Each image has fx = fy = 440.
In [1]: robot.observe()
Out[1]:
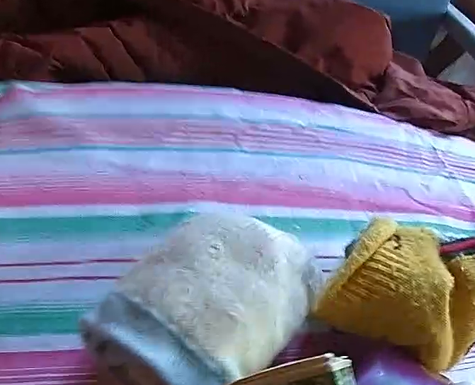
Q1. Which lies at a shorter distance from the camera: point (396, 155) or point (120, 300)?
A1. point (120, 300)

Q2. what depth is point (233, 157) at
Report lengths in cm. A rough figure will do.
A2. 23

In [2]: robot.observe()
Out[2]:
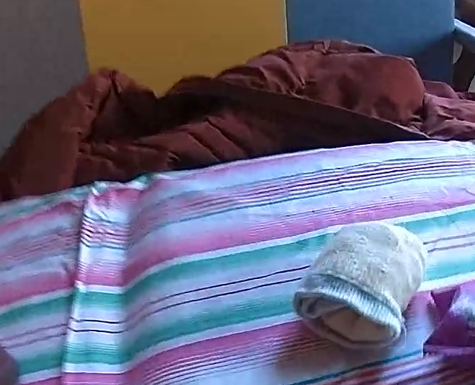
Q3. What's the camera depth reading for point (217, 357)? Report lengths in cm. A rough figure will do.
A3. 22

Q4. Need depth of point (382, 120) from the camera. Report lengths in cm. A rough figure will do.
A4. 43

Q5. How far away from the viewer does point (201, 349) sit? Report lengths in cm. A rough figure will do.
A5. 22

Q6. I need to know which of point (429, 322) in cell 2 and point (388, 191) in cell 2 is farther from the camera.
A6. point (388, 191) in cell 2

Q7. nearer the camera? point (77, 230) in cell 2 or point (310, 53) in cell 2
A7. point (77, 230) in cell 2

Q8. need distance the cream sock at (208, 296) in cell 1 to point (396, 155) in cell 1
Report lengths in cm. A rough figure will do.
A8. 20

